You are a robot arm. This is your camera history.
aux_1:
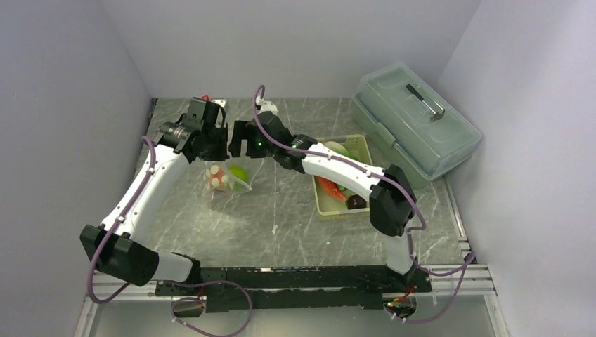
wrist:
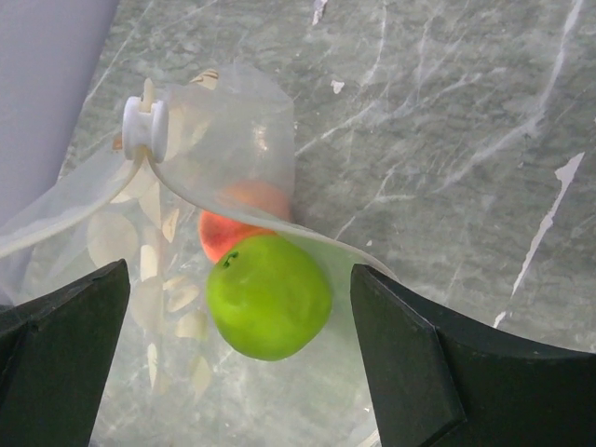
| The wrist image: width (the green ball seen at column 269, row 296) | 0.08 meters |
